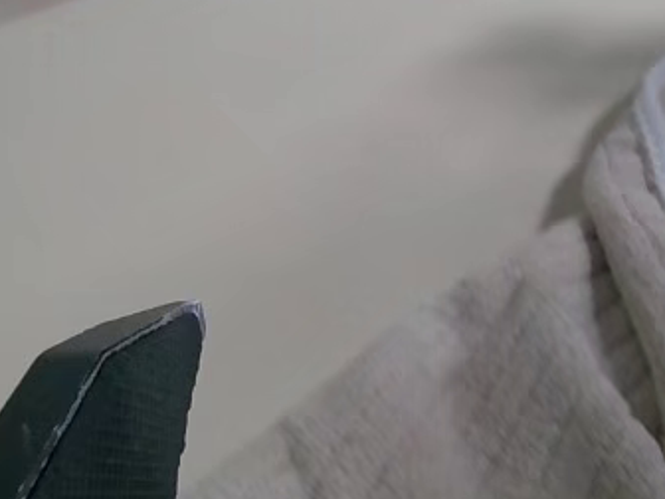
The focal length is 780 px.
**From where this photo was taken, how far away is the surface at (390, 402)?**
20.6 cm

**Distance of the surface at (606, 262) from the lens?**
24.1 cm

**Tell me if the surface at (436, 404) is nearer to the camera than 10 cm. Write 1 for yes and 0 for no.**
0

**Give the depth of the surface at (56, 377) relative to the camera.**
7.4 cm

